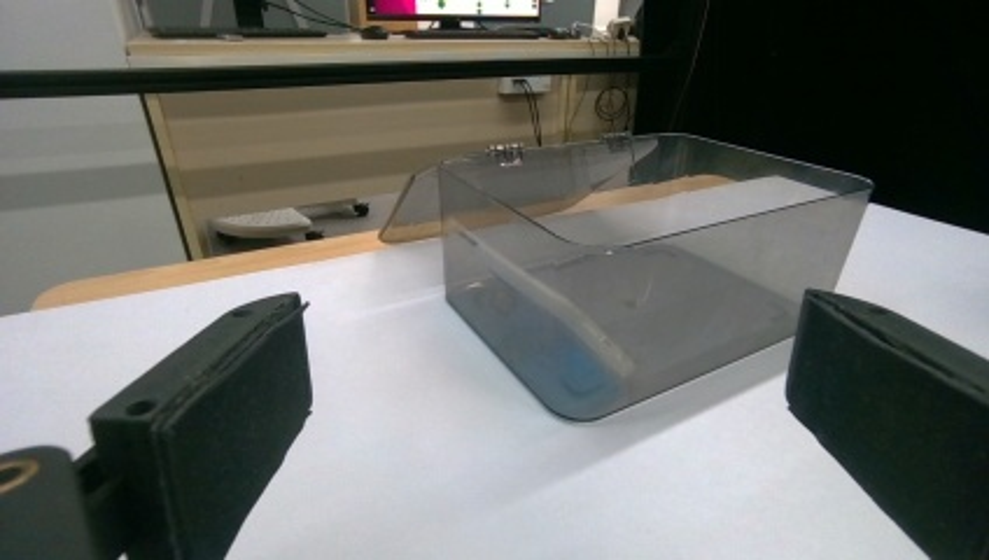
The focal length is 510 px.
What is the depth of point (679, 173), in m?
0.435
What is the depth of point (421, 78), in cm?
110.3
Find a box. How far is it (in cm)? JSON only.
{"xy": [640, 248], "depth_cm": 21.7}
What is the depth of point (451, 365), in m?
0.297
